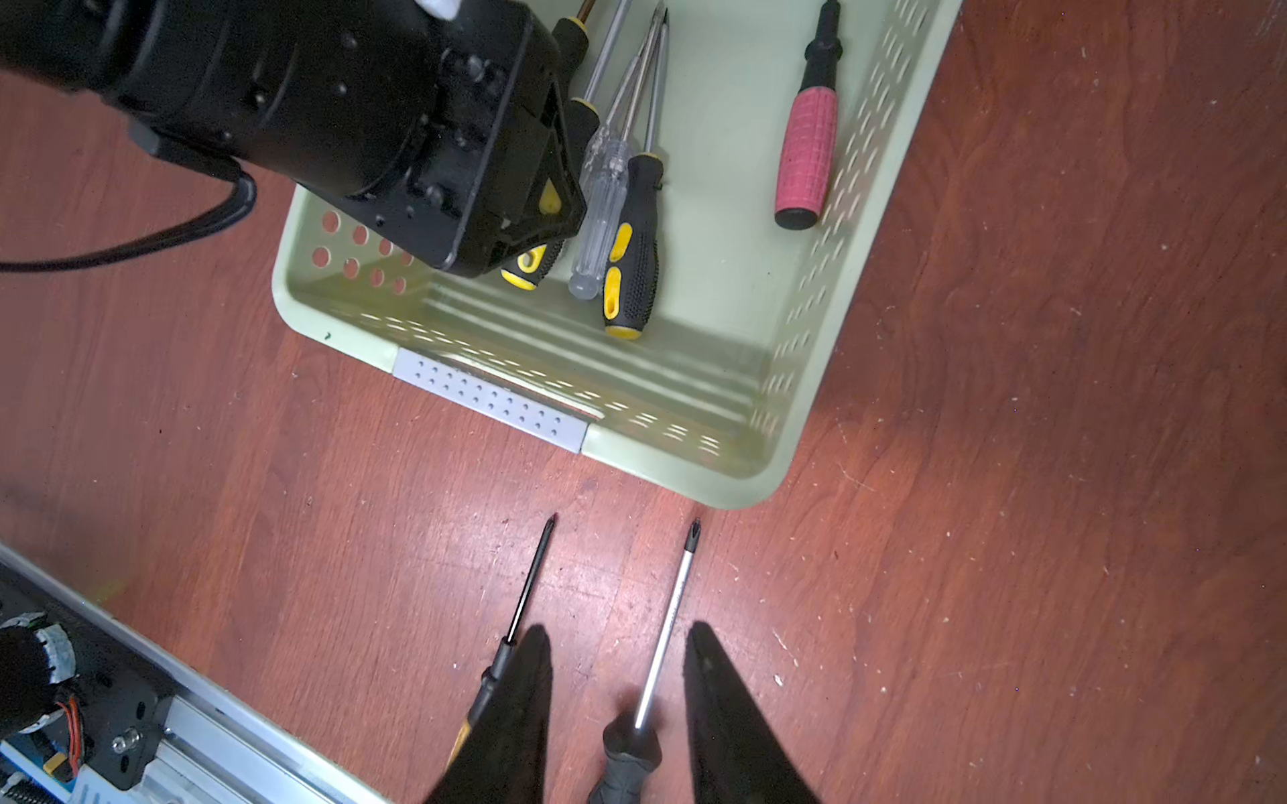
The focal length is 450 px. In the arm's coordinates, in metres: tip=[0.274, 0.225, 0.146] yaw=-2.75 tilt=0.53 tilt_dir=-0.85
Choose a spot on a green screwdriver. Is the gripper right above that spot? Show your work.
Green screwdriver: at (627, 758)
Spot straight below the gripper: (681, 514)
Error right in the picture ≈ -0.023 m
Error up in the picture ≈ -0.105 m
Picture right, in the arm's axes = (cos(yaw), sin(yaw)) = (cos(-2.75), sin(-2.75)) = (-0.924, -0.382)
Picture up, in the arm's axes = (-sin(yaw), cos(yaw)) = (0.382, -0.924)
Move = error right · picture right + error up · picture up = -0.023 · (-0.924, -0.382) + (-0.105) · (0.382, -0.924) = (-0.019, 0.106) m
Goal = tip + move = (0.274, 0.225) + (-0.019, 0.106) = (0.255, 0.331) m
Distance to move = √((-0.019)² + 0.106²) = 0.108 m
Lined up (within 0.02 m)? 0.108 ≥ 0.02, so no
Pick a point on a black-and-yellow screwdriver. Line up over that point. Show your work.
Black-and-yellow screwdriver: at (529, 268)
Spot straight below the gripper: (681, 514)
Error right in the picture ≈ -0.074 m
Error up in the picture ≈ 0.115 m
Picture right, in the arm's axes = (cos(yaw), sin(yaw)) = (cos(-2.75), sin(-2.75)) = (-0.924, -0.382)
Picture up, in the arm's axes = (-sin(yaw), cos(yaw)) = (0.382, -0.924)
Move = error right · picture right + error up · picture up = -0.074 · (-0.924, -0.382) + 0.115 · (0.382, -0.924) = (0.112, -0.078) m
Goal = tip + move = (0.274, 0.225) + (0.112, -0.078) = (0.386, 0.147) m
Distance to move = √(0.112² + (-0.078)²) = 0.136 m
Lined up before the move (within 0.02 m)? 0.136 ≥ 0.02, so no
